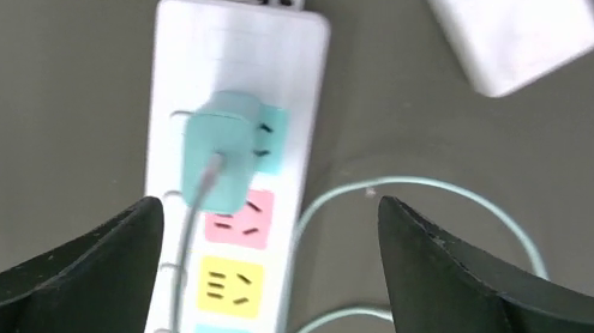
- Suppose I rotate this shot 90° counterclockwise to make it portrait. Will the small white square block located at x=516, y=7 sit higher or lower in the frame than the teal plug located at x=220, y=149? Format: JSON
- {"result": "higher"}
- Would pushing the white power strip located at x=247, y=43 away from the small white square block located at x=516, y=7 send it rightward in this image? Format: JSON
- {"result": "no"}
